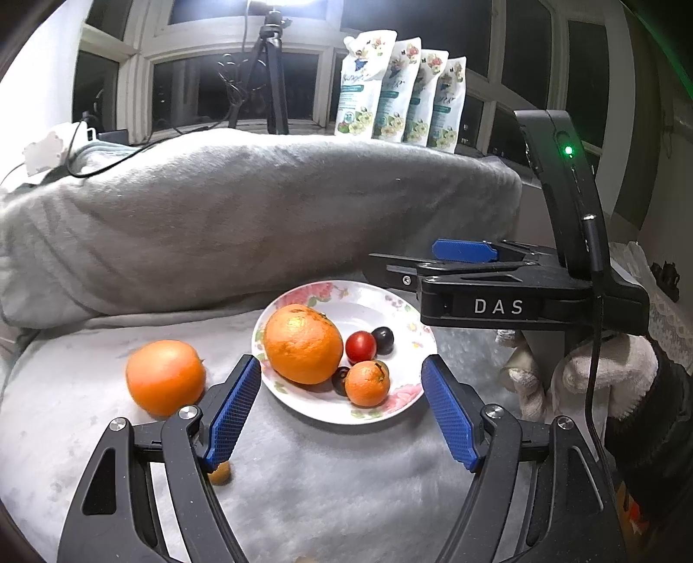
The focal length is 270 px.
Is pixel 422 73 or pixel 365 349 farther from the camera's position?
pixel 422 73

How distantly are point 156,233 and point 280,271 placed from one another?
0.142 m

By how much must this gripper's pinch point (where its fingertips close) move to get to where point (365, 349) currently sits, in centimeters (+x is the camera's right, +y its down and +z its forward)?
(2.3, 2.3, 11.4)

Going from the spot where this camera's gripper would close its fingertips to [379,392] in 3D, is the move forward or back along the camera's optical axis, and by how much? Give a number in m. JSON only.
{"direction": "forward", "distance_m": 0.061}

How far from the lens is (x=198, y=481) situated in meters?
0.046

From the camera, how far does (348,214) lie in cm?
28.2

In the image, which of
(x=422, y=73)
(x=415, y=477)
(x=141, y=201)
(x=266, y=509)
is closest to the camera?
(x=266, y=509)

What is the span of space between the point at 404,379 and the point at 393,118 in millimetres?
433

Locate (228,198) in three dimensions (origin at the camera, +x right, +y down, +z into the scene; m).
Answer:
(-0.104, -0.083, 0.220)

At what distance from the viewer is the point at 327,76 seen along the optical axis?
29.76 inches

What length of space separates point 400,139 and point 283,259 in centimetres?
32.9

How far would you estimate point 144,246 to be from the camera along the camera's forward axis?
21.3 centimetres

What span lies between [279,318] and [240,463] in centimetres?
12.5

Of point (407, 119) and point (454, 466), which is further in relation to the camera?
point (407, 119)

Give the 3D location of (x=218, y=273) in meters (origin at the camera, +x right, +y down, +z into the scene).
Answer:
(-0.130, -0.015, 0.262)

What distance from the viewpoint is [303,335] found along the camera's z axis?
0.200 meters

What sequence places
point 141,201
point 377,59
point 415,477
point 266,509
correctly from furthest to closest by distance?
point 377,59
point 141,201
point 415,477
point 266,509

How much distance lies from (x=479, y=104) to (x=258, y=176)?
1.415 metres

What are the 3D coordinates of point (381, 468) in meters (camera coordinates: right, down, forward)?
(0.032, 0.142, 0.173)

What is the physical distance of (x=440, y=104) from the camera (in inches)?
16.63

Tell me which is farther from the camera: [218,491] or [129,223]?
[129,223]

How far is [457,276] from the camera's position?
0.103 m

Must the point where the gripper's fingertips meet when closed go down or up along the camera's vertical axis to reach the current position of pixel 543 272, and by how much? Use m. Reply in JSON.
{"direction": "up", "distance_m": 0.042}

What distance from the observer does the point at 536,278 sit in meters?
0.092

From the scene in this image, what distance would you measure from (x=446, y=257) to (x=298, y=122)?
0.883 meters

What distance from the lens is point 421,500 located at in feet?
0.485

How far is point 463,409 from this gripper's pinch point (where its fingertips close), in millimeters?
68
